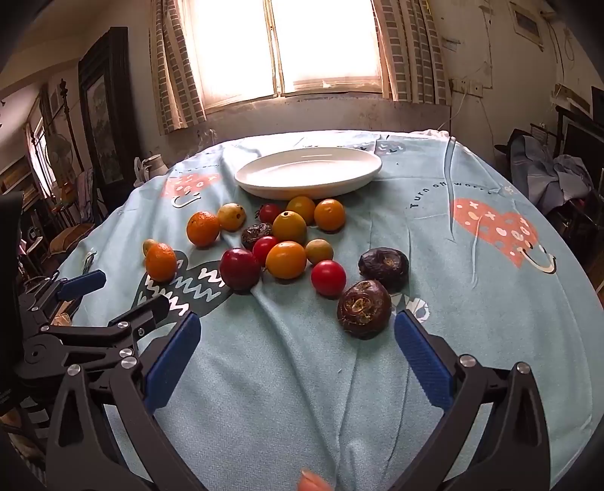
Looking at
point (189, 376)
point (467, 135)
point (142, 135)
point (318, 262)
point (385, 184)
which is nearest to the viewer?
point (189, 376)

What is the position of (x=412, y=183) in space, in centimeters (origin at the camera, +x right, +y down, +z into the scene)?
(18.4, -10.2, 33.8)

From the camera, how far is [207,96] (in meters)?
1.18

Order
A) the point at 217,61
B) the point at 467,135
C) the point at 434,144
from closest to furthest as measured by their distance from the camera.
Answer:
1. the point at 434,144
2. the point at 467,135
3. the point at 217,61

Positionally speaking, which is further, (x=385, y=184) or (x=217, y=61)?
(x=217, y=61)

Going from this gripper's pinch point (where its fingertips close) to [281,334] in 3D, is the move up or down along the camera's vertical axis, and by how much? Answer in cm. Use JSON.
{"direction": "down", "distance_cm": 2.9}

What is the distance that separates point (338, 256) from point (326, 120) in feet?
3.65

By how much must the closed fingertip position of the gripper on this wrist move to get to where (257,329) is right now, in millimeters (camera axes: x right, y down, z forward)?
(-35, 31, 50)

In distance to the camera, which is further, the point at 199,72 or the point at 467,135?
the point at 199,72

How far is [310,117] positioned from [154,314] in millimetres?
1238

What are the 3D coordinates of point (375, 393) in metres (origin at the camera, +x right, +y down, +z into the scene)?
(0.048, 0.093, 0.121)

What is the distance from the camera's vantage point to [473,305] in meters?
0.15

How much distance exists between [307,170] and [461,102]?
110.5 centimetres

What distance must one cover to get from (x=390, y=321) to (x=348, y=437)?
0.09m

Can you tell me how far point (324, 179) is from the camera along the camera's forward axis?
39.0cm

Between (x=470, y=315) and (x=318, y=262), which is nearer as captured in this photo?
(x=470, y=315)

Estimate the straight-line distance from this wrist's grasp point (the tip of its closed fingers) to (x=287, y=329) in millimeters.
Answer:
48

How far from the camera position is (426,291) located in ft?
0.58

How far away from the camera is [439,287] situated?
177 mm

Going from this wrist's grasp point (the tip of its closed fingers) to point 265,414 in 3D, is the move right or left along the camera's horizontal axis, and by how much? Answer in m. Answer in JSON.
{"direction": "left", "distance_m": 0.023}

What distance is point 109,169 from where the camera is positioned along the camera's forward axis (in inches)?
50.64

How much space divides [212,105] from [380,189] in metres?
1.30

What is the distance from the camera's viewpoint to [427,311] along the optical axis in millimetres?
162

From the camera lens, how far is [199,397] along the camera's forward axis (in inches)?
5.05

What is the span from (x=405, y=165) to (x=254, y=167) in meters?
0.30

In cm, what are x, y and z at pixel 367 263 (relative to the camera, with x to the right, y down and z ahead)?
(5.9, 1.5, 19.6)

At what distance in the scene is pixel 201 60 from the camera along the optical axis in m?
1.04
